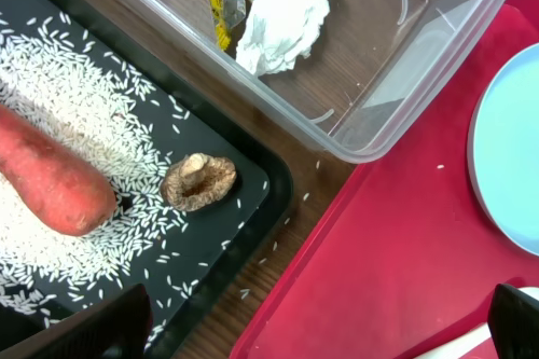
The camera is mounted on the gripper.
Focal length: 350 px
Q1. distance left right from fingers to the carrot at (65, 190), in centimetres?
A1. 13.8 left

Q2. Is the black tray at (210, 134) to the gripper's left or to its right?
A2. left

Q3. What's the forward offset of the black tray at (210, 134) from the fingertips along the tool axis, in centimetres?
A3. 15.9

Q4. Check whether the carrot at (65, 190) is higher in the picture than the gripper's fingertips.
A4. yes

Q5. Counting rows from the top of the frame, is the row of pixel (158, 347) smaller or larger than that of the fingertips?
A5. larger

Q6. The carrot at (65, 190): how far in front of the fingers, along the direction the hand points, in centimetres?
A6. 9.4

